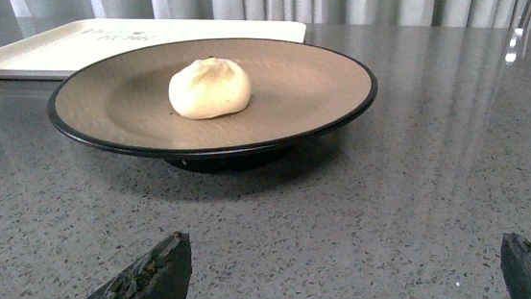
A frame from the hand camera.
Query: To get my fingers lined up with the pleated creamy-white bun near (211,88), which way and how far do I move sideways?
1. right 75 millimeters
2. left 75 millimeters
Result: 2. left 75 millimeters
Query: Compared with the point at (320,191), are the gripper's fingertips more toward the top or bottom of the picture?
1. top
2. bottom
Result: 2. bottom
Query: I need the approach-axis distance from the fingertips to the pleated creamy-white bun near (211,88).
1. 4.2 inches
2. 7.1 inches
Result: 2. 7.1 inches
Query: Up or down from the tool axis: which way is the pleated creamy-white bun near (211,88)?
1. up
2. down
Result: 2. down
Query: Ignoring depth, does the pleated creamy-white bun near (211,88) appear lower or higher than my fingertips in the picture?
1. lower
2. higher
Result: 2. higher
